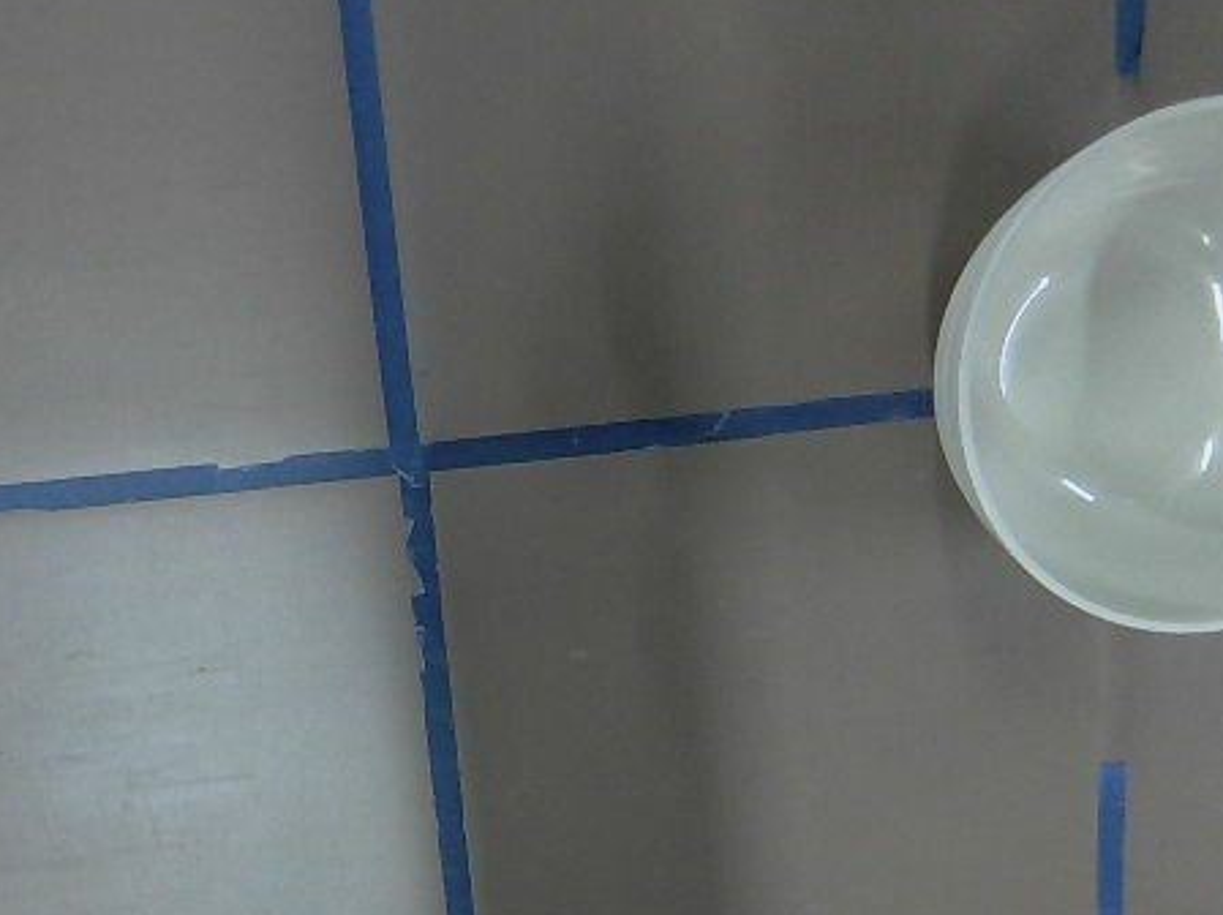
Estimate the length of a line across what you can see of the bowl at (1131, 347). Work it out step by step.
Actual size ≈ 14.2 cm
Edges: (1131, 123), (1131, 624)
Apparent size = 624 - 123 = 501 px
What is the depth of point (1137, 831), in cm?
46.4
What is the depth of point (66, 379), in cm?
40.8
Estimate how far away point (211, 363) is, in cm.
40.9
